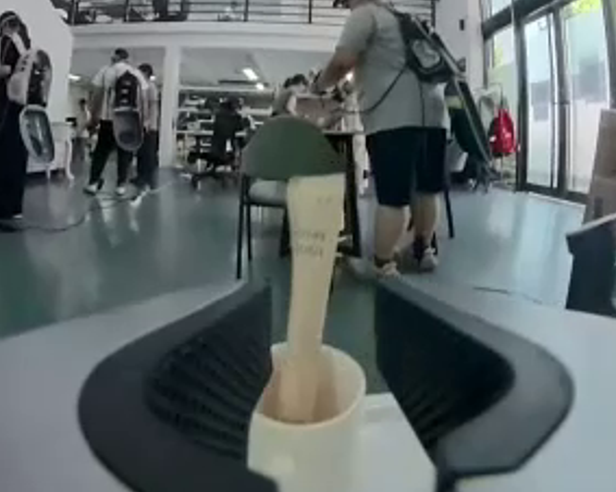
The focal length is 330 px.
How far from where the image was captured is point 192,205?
3.350m

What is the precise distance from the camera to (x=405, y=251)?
2.138 m

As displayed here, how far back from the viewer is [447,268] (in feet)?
6.320

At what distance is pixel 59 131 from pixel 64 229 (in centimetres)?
252.7

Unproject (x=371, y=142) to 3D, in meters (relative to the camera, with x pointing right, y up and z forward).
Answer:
(0.313, 0.497, 1.545)

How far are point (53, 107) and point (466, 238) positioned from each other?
201.62 inches

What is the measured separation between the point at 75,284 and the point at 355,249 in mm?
1523

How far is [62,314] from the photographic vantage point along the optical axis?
4.172 ft

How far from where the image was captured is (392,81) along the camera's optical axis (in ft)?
4.516

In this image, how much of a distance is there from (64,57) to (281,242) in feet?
14.622

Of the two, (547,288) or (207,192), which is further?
(207,192)

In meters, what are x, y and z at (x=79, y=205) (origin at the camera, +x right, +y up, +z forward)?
(-2.192, 0.243, 2.876)

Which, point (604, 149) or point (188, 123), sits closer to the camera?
point (604, 149)

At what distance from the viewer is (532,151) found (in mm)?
3838

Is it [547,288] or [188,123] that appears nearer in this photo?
[547,288]

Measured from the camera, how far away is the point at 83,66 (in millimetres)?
5483

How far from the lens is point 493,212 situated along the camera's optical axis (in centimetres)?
316.7

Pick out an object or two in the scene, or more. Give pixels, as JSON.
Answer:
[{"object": "cup", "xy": [303, 434]}]
